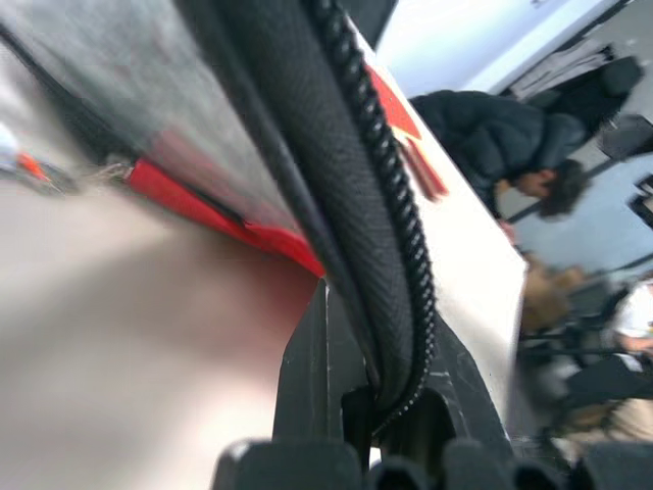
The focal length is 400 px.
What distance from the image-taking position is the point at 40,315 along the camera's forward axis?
13.6 centimetres

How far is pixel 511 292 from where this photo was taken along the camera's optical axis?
0.557 metres

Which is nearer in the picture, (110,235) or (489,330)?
(110,235)

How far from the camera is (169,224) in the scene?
19.2 cm

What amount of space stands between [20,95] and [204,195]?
0.082m

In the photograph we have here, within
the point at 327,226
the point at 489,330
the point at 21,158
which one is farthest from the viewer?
the point at 489,330

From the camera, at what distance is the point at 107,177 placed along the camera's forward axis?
0.177m

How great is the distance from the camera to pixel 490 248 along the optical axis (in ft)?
1.993

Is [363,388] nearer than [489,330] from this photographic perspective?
Yes

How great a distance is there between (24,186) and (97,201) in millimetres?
25

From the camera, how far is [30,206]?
0.498 ft

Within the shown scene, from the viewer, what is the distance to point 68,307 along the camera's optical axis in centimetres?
14.3

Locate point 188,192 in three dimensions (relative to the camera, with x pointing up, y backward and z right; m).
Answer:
(0.026, -0.182, -0.062)

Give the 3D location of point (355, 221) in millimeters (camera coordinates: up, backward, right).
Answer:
(3, -48, 3)

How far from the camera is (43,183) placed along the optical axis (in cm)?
15.8

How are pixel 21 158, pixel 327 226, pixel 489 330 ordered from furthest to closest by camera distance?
pixel 489 330 > pixel 21 158 > pixel 327 226

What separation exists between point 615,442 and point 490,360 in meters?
0.367

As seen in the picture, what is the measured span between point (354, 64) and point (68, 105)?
0.177 m

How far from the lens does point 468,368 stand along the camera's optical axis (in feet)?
0.221

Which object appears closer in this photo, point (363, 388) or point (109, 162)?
point (363, 388)

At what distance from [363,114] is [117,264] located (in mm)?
153

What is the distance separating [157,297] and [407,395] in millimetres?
137

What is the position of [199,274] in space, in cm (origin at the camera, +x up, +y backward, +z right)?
(-1.2, -19.0, -6.0)
